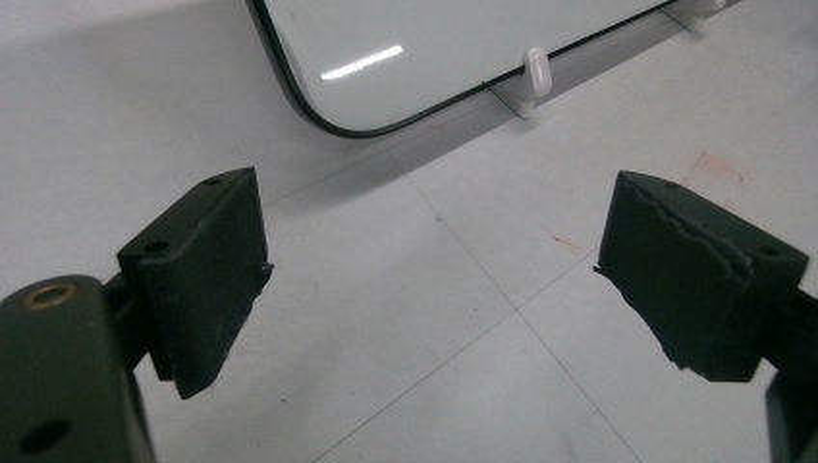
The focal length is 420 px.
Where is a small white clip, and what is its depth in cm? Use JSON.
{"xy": [527, 87], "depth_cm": 20.5}
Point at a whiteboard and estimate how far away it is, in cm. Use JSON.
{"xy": [382, 60], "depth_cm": 16.1}
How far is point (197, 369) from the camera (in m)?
0.072
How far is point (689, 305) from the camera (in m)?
0.074
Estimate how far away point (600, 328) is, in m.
0.168
